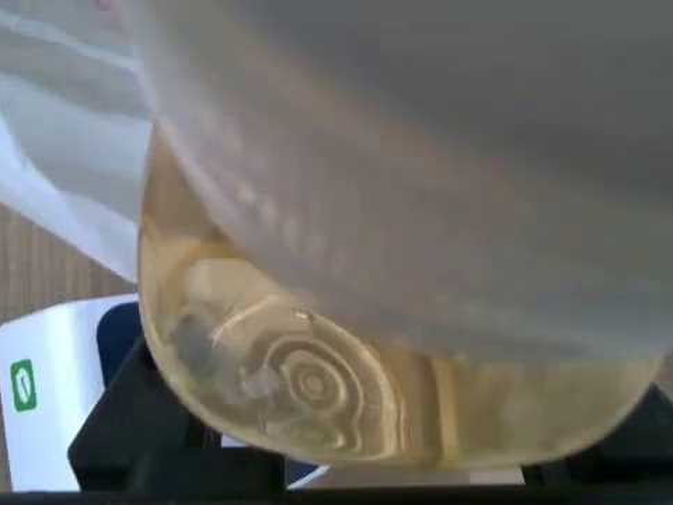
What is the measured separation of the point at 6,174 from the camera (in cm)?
13.8

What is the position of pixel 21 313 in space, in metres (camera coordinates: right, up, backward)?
(-0.128, -0.025, -0.179)

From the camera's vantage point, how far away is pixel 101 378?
14.7 centimetres

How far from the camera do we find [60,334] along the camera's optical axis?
0.148 metres

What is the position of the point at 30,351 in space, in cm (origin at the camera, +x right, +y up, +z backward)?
(-10.7, -3.4, -15.4)

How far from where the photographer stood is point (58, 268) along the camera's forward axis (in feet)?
0.638

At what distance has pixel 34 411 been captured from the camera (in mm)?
151

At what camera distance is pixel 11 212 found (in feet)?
0.612

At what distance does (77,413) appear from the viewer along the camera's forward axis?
5.69 inches

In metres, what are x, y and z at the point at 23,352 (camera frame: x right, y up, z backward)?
(-0.111, -0.035, -0.156)

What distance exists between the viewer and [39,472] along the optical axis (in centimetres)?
14.9

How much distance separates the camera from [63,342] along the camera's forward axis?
14.7cm
